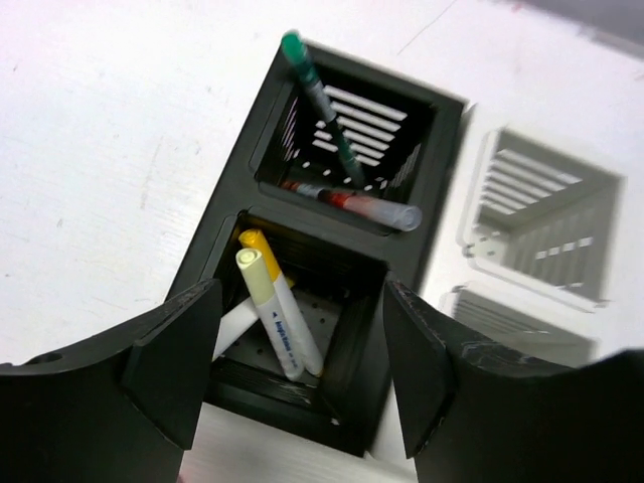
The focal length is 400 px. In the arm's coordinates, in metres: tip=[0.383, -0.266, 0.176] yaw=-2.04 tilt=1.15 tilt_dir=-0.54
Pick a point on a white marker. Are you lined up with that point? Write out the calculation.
White marker: pixel (249, 259)
Where the gripper would land if lowered vertically: (285, 309)
Offset right in the picture ~ -0.020 m
Offset up in the picture ~ 0.020 m
Picture right, in the arm's axes = (cos(yaw), sin(yaw)) = (cos(-2.04), sin(-2.04)) = (-0.452, -0.892)
Picture up, in the arm's axes = (-sin(yaw), cos(yaw)) = (0.892, -0.452)
Move = offset right * picture right + offset up * picture up = -0.020 * (-0.452, -0.892) + 0.020 * (0.892, -0.452) = (0.027, 0.009) m
Target = tip + move = (0.383, -0.266) + (0.027, 0.009) = (0.410, -0.257) m
Length of the move = sqrt(0.027**2 + 0.009**2) = 0.028 m
Lined up (within 0.02 m)? 0.028 >= 0.02, so no
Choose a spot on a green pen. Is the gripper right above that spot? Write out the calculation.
Green pen: pixel (296, 52)
Where the gripper would land if lowered vertically: (285, 309)
Offset right in the picture ~ -0.002 m
Offset up in the picture ~ 0.117 m
Picture right, in the arm's axes = (cos(yaw), sin(yaw)) = (cos(-2.04), sin(-2.04)) = (-0.452, -0.892)
Picture up, in the arm's axes = (-sin(yaw), cos(yaw)) = (0.892, -0.452)
Move = offset right * picture right + offset up * picture up = -0.002 * (-0.452, -0.892) + 0.117 * (0.892, -0.452) = (0.105, -0.051) m
Target = tip + move = (0.383, -0.266) + (0.105, -0.051) = (0.488, -0.317) m
Length of the move = sqrt(0.105**2 + (-0.051)**2) = 0.117 m
Lined up (within 0.02 m)? 0.117 >= 0.02, so no
